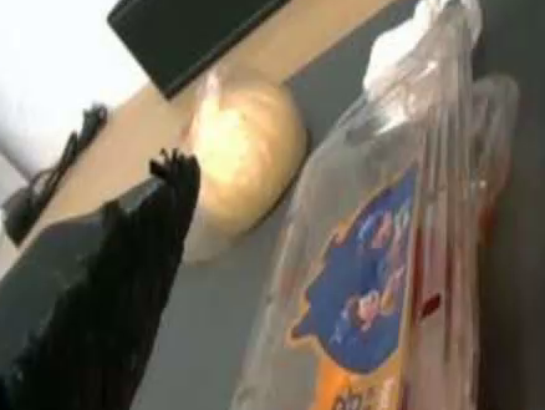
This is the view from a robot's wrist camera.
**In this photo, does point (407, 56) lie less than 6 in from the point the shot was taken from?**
No

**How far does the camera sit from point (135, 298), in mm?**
105 mm

